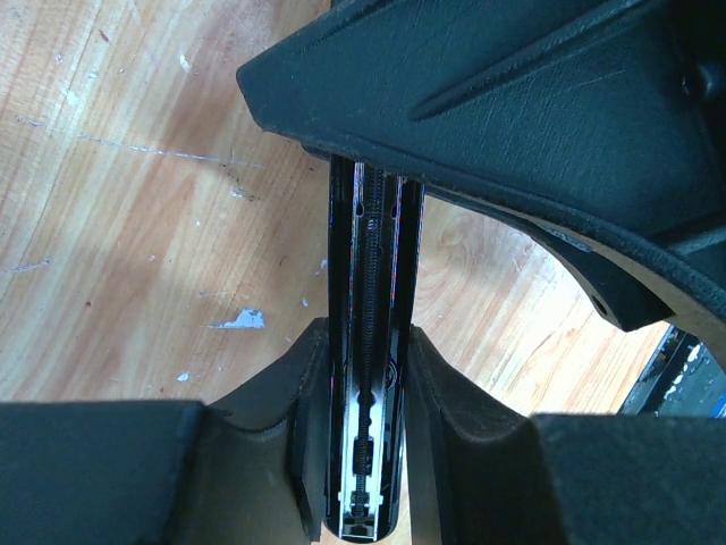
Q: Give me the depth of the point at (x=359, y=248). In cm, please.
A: ~11.3 centimetres.
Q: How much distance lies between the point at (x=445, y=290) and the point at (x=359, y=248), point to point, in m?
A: ~0.078 metres.
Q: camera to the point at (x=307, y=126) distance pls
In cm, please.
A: ~8.6 centimetres.
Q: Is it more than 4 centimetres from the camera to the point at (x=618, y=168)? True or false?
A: True.
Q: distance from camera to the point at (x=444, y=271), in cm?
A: ~17.9 centimetres.
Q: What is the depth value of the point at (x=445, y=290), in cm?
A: ~18.2 centimetres.
